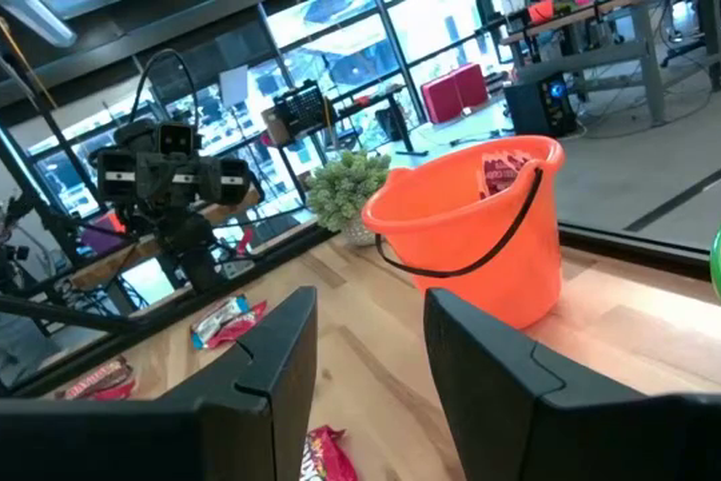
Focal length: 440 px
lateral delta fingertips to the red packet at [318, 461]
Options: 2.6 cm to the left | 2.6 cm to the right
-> 2.6 cm to the left
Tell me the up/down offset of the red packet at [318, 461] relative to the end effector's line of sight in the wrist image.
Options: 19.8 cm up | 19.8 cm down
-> 19.8 cm down
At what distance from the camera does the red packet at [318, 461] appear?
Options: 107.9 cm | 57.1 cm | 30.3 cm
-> 30.3 cm
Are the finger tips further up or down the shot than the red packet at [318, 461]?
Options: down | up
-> up
